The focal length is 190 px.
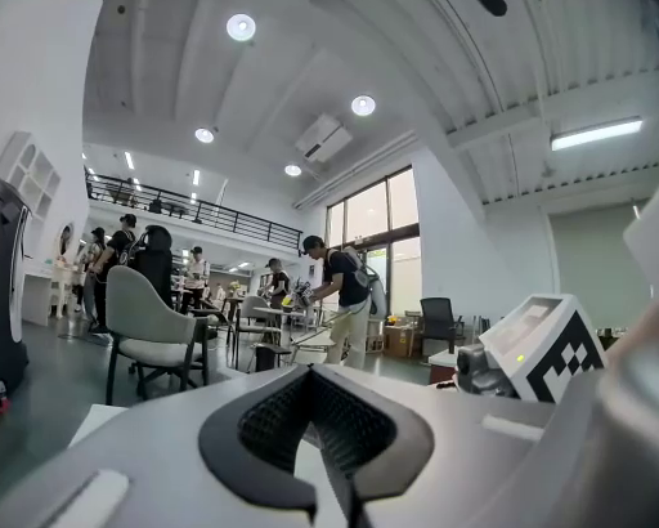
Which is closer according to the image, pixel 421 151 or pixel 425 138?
pixel 425 138

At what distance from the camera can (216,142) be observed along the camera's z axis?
5.23 m

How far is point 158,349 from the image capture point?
0.66 m

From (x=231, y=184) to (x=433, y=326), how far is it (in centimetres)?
701.5

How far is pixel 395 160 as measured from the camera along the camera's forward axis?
471.5cm

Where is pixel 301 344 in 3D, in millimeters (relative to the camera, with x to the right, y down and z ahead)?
(-183, 553, 1257)

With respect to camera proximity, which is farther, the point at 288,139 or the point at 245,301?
the point at 288,139

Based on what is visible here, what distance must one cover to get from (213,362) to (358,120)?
612.8cm

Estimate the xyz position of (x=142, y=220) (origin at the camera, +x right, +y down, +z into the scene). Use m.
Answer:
(-5.085, -1.245, 3.857)

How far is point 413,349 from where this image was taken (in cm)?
307.9

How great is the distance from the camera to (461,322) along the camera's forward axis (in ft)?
8.42

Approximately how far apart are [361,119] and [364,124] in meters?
0.20

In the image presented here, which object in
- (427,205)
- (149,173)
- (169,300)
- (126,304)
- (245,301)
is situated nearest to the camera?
(126,304)

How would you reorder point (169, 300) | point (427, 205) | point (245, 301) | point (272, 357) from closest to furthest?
point (272, 357), point (169, 300), point (245, 301), point (427, 205)

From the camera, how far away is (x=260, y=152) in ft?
19.58

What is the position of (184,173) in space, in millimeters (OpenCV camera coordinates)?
(-4816, -3158, 5183)

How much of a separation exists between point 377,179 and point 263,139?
3.85m

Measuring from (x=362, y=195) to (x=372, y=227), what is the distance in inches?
50.09

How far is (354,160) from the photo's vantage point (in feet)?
18.12

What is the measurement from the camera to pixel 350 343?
1.71m

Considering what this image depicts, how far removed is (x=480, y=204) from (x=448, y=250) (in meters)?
1.07

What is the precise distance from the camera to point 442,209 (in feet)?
11.87
